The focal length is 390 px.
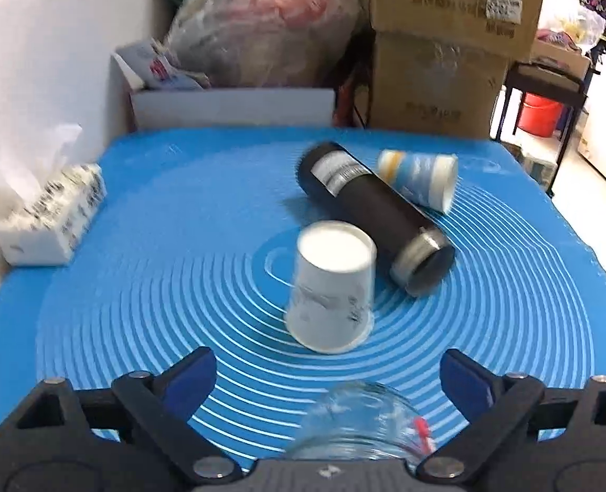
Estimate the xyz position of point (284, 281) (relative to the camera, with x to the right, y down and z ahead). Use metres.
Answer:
(-0.017, 0.031, 0.348)

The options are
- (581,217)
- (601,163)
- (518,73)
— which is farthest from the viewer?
(601,163)

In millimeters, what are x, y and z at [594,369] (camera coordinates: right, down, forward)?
(253, 107, 260)

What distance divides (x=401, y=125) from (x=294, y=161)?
26.7 centimetres

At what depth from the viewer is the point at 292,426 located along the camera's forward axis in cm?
24.0

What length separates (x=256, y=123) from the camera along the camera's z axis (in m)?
0.63

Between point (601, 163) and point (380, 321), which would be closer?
point (380, 321)

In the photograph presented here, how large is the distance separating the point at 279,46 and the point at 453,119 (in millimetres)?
337

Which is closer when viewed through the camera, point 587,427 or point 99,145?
point 587,427

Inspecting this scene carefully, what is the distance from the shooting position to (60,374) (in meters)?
0.26

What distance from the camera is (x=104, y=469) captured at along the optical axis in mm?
54

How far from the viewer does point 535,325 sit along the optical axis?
303 millimetres

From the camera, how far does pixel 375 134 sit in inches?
24.51

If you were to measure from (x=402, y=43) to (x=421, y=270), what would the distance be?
1.544ft

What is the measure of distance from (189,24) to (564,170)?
1.86 metres

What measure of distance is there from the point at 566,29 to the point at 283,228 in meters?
0.74

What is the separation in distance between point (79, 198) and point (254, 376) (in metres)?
0.28

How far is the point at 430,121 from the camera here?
0.67 m

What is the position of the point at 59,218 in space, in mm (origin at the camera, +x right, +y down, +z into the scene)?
(-245, -29, 337)

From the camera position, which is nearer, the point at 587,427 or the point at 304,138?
the point at 587,427

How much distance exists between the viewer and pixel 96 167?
424mm

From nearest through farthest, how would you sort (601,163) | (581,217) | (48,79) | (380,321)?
(380,321)
(48,79)
(581,217)
(601,163)

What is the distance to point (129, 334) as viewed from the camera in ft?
0.97
